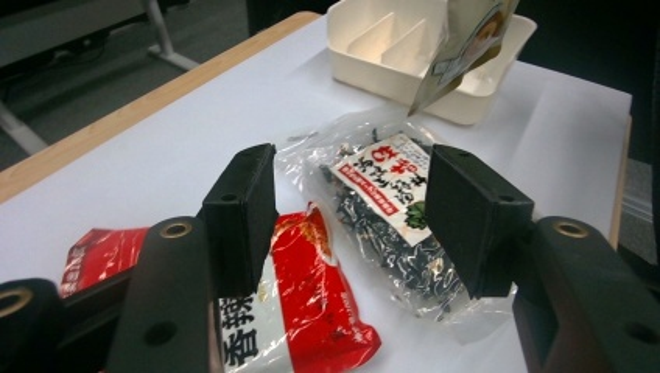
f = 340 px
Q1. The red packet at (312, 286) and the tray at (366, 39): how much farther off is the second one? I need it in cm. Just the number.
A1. 21.1

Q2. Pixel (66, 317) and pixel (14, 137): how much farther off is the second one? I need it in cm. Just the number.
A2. 127.8

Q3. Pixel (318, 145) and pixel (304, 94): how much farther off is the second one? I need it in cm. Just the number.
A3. 8.5

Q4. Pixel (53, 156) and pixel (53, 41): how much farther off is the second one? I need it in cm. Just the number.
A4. 101.1

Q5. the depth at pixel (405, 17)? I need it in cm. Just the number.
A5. 49.7

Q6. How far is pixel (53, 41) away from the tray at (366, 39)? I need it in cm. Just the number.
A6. 158.6

